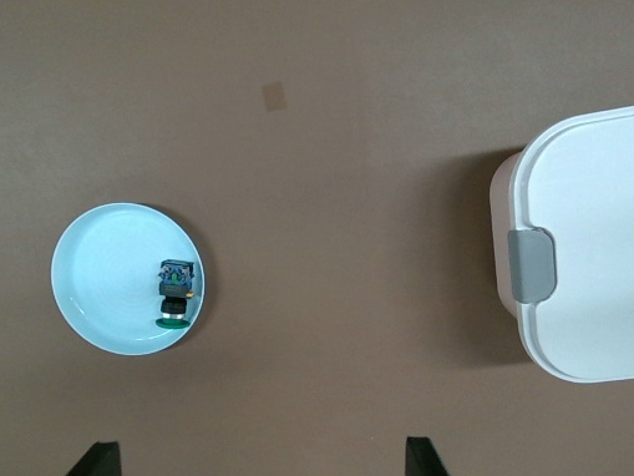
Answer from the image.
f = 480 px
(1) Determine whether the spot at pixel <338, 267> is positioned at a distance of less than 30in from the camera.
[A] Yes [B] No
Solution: [A] Yes
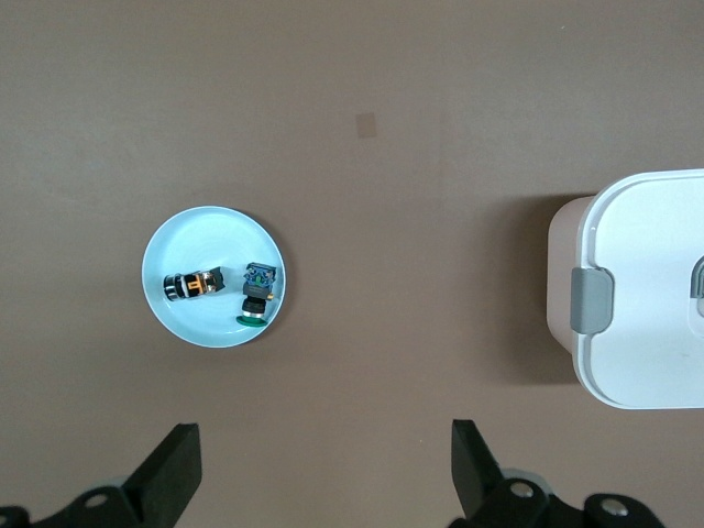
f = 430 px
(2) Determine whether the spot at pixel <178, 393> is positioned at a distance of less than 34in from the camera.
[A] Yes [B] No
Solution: [A] Yes
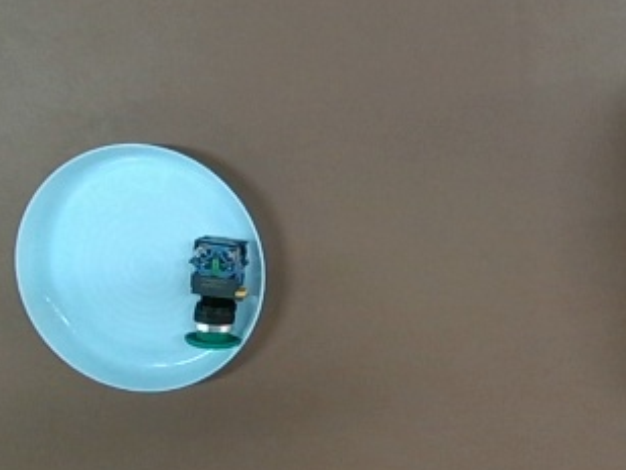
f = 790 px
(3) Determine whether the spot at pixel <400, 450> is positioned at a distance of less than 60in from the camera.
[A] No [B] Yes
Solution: [B] Yes
